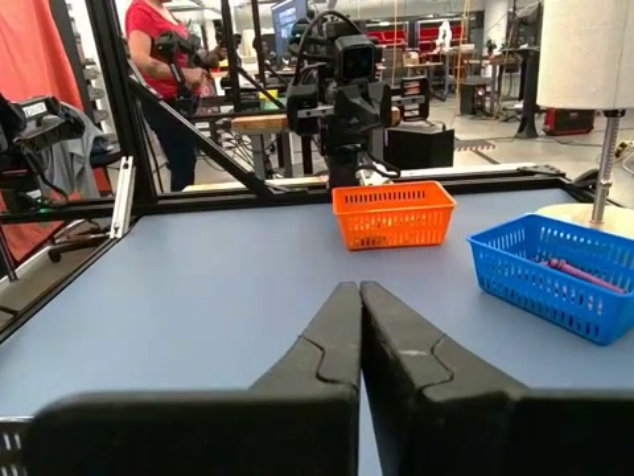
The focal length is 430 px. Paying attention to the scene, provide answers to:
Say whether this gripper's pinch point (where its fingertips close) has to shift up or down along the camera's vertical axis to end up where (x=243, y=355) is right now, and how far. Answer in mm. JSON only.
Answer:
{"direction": "down", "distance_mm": 87}

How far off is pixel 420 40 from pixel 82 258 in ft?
12.605

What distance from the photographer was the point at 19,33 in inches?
79.22

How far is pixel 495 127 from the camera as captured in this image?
3.956 metres

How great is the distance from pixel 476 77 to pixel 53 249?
4.016 meters

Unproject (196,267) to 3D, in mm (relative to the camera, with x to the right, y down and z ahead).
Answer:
(-161, 39, 570)

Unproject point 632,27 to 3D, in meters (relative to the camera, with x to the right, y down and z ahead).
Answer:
(0.284, -0.190, 0.382)

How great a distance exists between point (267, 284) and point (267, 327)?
91mm

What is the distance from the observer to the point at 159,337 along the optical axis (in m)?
0.423

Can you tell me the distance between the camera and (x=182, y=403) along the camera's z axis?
1.39 inches

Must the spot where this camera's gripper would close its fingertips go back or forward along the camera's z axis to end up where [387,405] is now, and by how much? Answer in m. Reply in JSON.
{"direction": "back", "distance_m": 0.030}

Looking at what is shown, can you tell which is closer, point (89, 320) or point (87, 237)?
point (89, 320)

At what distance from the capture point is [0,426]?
25.9 cm

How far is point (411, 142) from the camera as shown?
2801mm

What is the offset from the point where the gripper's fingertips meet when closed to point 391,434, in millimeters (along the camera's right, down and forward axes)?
(3, 17, -32)

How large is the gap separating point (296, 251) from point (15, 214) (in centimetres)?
60.6

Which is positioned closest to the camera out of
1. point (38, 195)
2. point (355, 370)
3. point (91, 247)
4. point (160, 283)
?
point (355, 370)

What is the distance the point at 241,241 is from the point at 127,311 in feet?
0.690

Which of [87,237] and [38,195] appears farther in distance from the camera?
[38,195]

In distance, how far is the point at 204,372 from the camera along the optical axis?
36.9 cm

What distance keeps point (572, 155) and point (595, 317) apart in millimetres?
3449

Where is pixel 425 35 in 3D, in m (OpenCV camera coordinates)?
(0.968, -1.803, 3.788)

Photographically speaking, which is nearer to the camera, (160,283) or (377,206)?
(160,283)

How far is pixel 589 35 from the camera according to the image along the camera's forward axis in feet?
1.324

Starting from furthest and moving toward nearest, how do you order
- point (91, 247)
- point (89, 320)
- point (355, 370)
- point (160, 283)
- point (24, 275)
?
point (91, 247)
point (24, 275)
point (160, 283)
point (89, 320)
point (355, 370)

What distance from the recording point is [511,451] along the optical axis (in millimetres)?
40

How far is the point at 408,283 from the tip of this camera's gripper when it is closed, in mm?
387
